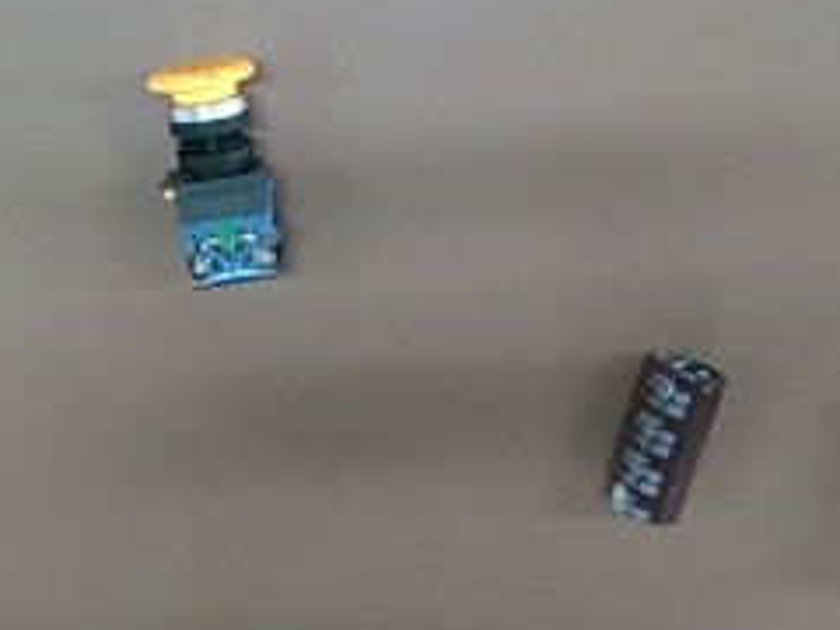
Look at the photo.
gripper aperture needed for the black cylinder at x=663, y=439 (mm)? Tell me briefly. 34 mm
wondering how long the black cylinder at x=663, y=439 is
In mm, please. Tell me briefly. Best guess, 65 mm.
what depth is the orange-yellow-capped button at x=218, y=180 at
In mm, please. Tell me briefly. Depth: 490 mm.
